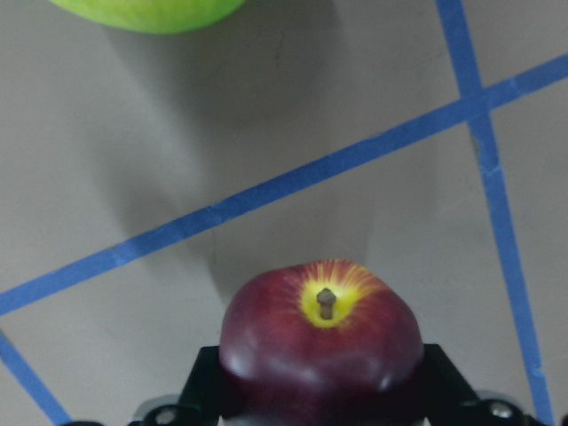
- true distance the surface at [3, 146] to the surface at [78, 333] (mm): 89
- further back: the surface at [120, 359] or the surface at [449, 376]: surface at [120, 359]
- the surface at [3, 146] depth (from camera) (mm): 161
